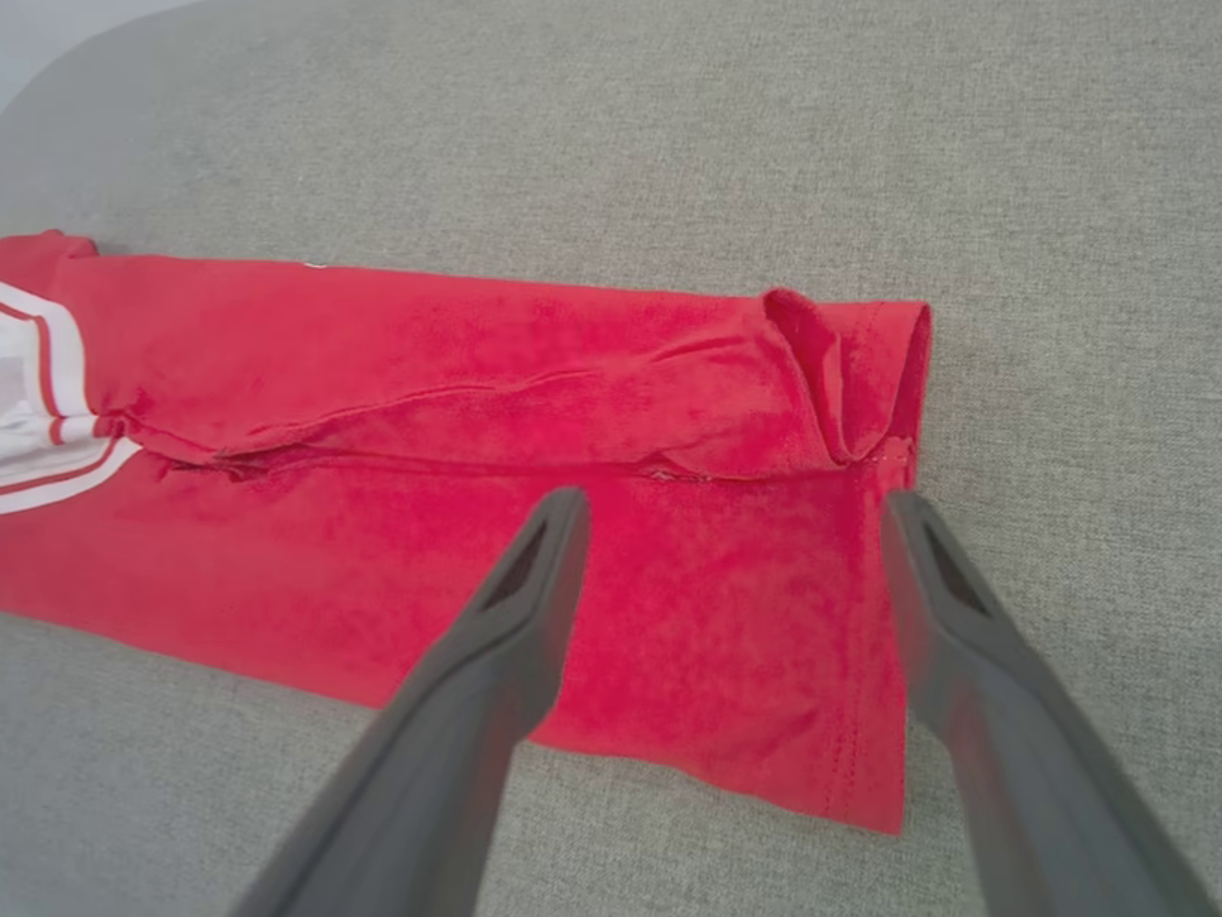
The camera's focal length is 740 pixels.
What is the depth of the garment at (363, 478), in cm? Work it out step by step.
Physical size ≈ 14.9 cm
Edge pixels: (341, 698), (384, 270)
Apparent size = sqrt((384 - 341)^2 + (698 - 270)^2) = 430 px
Depth = focal length * physical size / apparent size = 740 * 14.9 / 430 = 25.6 cm
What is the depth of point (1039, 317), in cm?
21.3
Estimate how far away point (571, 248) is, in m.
0.27
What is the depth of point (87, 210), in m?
0.39
